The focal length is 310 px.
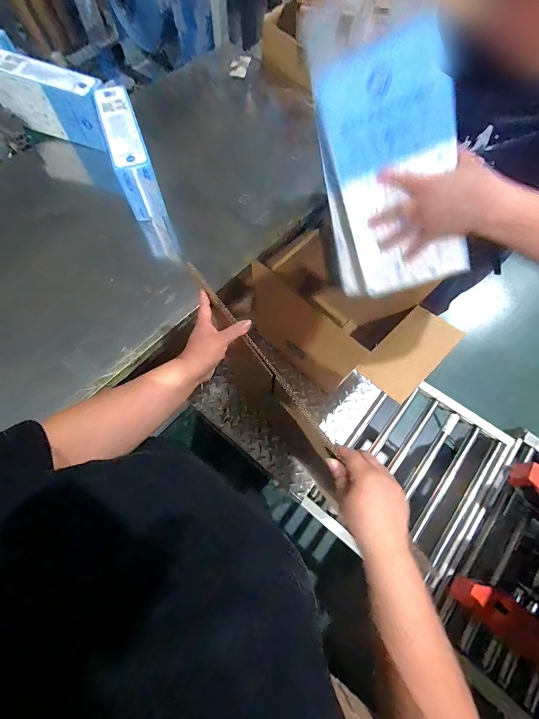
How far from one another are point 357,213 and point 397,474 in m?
0.817

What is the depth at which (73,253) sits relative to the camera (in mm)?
1200

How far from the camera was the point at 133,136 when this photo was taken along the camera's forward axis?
0.777 meters

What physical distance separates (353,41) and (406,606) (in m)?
0.675

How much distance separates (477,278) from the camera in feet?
2.787

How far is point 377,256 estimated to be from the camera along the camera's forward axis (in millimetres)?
507

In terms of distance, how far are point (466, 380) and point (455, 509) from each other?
5.822ft

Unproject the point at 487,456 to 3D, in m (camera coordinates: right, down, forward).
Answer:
(0.689, 0.306, 0.994)

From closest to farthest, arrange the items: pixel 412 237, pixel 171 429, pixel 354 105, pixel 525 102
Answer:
pixel 354 105 → pixel 412 237 → pixel 525 102 → pixel 171 429

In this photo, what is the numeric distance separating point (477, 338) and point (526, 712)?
208.1cm

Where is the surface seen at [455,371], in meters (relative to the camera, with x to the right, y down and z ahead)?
(1.472, 0.093, 2.483)

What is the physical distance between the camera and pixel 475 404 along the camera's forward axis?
233.1cm

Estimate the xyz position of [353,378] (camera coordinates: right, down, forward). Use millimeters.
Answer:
(290, 65, 1080)

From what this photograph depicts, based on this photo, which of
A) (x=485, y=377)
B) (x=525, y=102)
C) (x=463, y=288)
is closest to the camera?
(x=525, y=102)

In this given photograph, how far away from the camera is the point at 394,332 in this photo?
80.7 centimetres

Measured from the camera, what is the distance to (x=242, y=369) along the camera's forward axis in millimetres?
1062

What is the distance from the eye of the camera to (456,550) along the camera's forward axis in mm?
899

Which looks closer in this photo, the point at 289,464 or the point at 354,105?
the point at 354,105

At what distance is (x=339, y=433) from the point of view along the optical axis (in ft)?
3.381

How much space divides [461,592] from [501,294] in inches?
78.23

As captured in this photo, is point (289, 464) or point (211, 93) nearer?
point (289, 464)

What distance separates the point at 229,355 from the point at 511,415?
207.9 cm

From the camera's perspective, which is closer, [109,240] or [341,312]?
[341,312]
